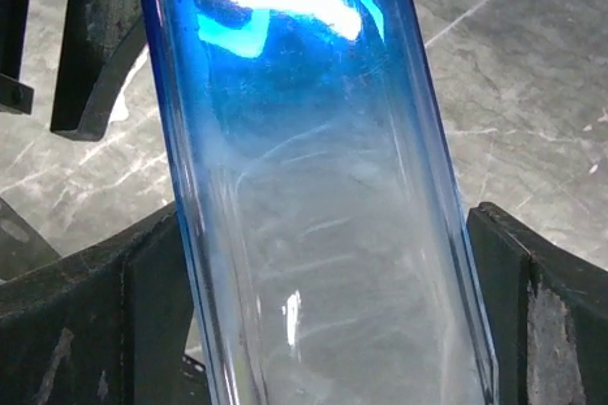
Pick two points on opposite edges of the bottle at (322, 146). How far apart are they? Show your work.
Real size ≈ 6.0 cm
Edge pixels: (171, 173), (441, 125)
Size in pixels = √((441 − 171)² + (173 − 125)²) = 274 px
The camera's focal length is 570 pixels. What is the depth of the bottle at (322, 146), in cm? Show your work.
Distance = focal length × real size ÷ size in pixels = 570 × 6.0 ÷ 274 = 12.5 cm
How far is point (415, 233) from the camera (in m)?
0.12
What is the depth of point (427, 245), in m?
0.12
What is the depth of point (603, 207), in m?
0.44
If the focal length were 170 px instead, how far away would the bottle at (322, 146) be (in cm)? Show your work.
Distance = focal length × real size ÷ size in pixels = 170 × 6.0 ÷ 274 = 3.7 cm
